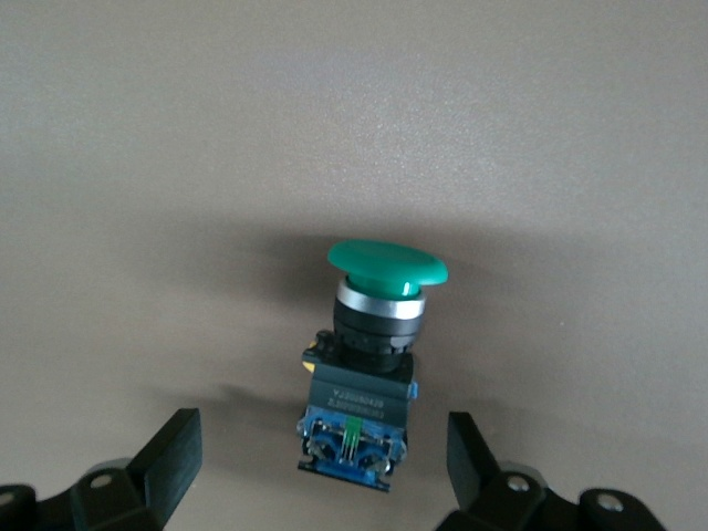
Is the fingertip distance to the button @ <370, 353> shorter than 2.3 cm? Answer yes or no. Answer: No
